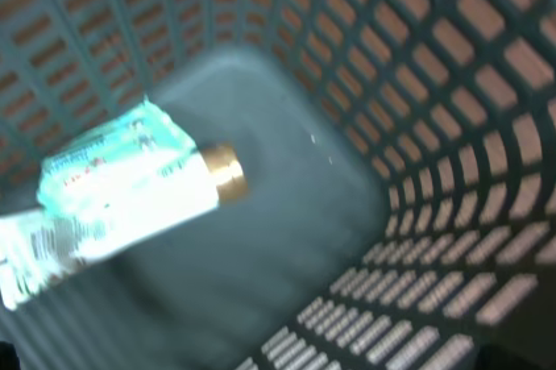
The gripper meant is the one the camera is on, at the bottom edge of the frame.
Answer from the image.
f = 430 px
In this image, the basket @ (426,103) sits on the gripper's right.
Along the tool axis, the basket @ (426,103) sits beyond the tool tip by 21.3 cm.
